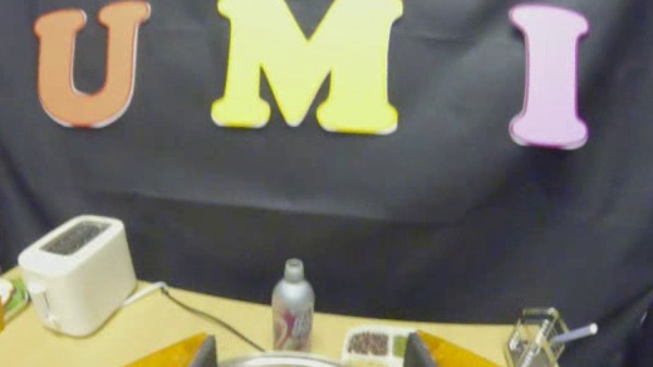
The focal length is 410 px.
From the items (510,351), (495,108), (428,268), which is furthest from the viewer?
(428,268)

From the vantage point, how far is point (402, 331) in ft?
2.156

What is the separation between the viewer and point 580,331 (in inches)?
19.20

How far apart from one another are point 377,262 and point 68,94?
80.5 cm

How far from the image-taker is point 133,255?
0.868 metres

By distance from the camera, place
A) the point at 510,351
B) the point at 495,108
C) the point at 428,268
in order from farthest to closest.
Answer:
the point at 428,268 > the point at 495,108 > the point at 510,351

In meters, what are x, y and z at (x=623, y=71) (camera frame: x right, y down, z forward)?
(0.578, -0.246, 0.605)

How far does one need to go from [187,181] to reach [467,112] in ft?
1.859

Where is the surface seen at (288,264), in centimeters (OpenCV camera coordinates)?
(-5.4, 13.1, 56.8)

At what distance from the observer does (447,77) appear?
2.274 ft

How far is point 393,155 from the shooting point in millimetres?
735

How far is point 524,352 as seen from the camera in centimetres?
53.8

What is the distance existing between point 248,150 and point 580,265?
2.410ft

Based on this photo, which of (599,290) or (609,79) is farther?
(599,290)

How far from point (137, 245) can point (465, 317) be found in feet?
2.471

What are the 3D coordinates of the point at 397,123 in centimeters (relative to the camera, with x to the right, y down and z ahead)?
(12.9, -12.2, 72.6)

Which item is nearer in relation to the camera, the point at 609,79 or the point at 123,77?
the point at 609,79

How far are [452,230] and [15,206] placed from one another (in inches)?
43.06

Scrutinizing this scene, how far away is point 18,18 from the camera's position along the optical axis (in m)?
0.735

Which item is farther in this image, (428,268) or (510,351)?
(428,268)

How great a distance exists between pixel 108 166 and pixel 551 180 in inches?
36.26

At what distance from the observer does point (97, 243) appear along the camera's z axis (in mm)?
626

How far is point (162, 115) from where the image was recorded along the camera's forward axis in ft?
2.538
